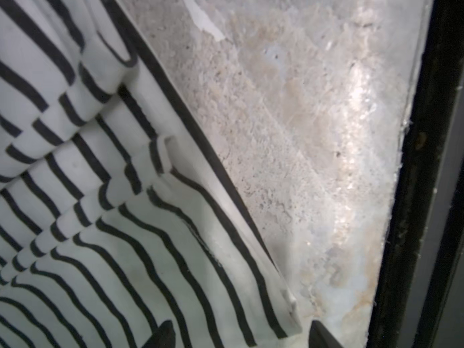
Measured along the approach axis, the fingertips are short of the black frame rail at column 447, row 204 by 2.7 centimeters.
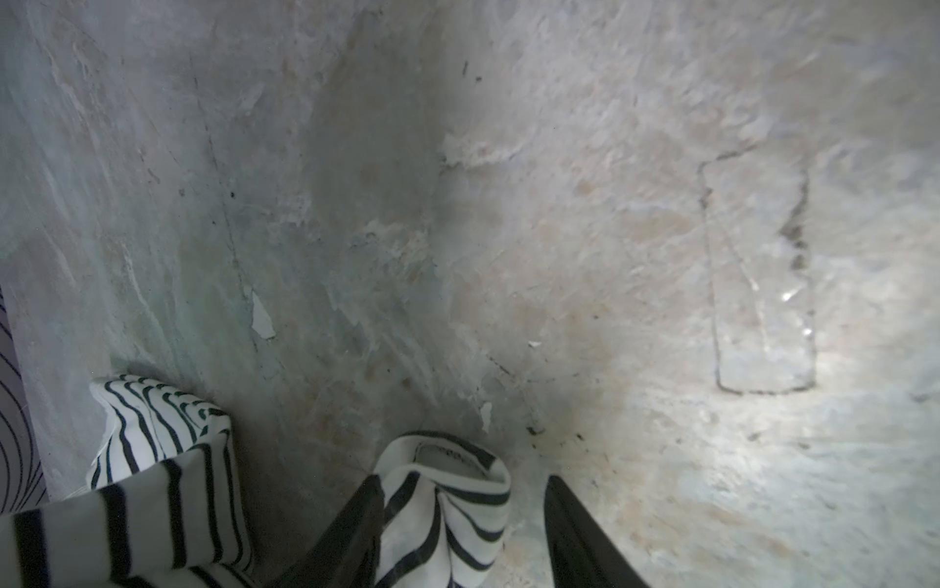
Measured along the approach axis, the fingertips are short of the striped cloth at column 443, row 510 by 0.5 centimeters.
